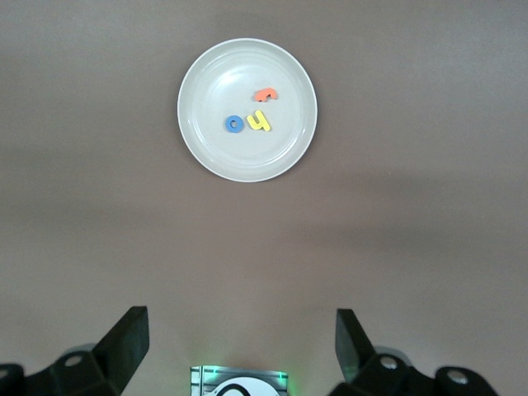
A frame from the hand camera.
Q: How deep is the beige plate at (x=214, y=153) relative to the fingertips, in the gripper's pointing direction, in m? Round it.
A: 0.33 meters.
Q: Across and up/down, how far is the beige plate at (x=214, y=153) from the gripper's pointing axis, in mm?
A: Left 65 millimeters, then up 92 millimeters.
